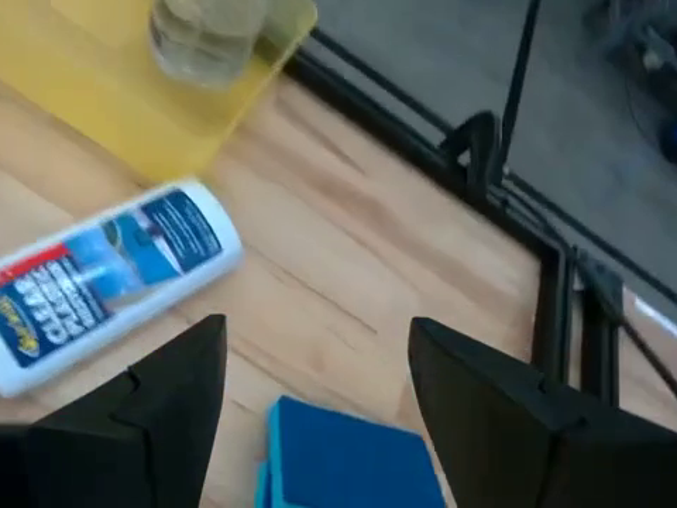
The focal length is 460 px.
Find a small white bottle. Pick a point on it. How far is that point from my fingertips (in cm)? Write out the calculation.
Where the fingertips would meet: pixel (321, 334), depth ~ 10.9 cm
Small white bottle: pixel (86, 287), depth ~ 23.4 cm
Ahead = object depth - fingertip depth = 23.4 - 10.9 = 12.5 cm
Right of the fingertips ~ -10.7 cm
Down from the fingertips ~ -0.3 cm
Total distance = sqrt(ahead**2 + right**2 + down**2) = sqrt(12.5**2 + (-10.7)**2 + (-0.3)**2) = 16.5 cm
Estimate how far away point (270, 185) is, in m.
0.354
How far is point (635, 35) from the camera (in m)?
2.706
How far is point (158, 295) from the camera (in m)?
0.253
